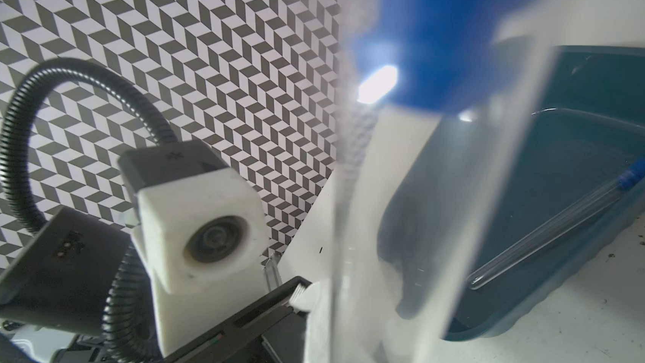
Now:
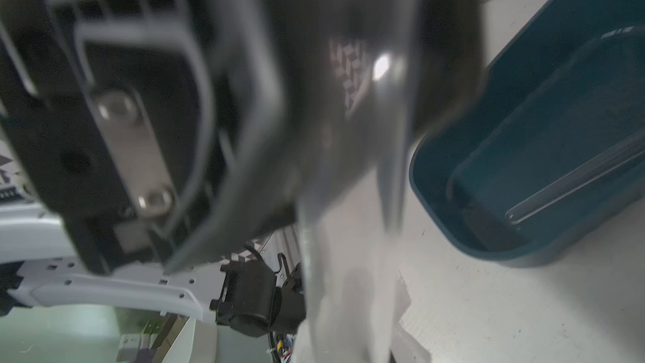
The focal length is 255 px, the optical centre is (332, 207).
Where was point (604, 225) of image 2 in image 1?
[551, 295]
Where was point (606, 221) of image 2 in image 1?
[552, 292]
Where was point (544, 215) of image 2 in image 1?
[500, 282]
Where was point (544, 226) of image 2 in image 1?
[502, 293]
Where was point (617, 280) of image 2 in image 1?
[567, 352]
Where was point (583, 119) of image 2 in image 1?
[526, 188]
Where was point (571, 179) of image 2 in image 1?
[521, 247]
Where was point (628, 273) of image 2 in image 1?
[575, 345]
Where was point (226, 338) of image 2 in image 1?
out of view
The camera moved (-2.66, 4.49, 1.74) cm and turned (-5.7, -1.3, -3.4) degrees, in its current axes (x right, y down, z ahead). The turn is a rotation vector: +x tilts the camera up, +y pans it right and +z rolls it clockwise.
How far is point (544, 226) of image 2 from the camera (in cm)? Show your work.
In image 1: (502, 293)
Lens distortion: small, but non-square pixels can throw off triangulation
Estimated depth ≈ 22.3 cm
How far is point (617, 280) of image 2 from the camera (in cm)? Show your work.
In image 1: (567, 352)
Lens distortion: small, but non-square pixels can throw off triangulation
Estimated depth ≈ 17.8 cm
